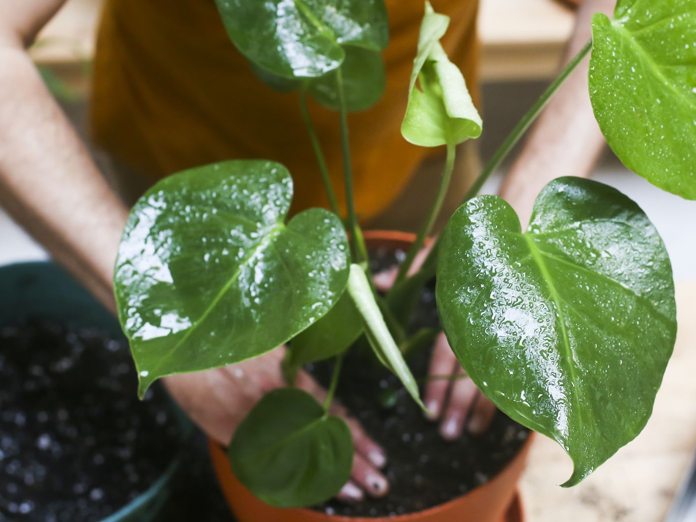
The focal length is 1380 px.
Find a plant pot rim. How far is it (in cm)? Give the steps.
Pixel: (380, 521)
Edges: (235, 480), (517, 492)
Size in pixels = √((517 − 235)² + (492 − 480)²) = 282 px
Actual size ≈ 18.0 cm
Distance = focal length × actual size ÷ size in pixels = 1380 × 18.0 ÷ 282 = 88.1 cm
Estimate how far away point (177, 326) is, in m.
0.70
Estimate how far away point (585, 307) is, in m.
0.70
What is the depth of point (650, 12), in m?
0.72
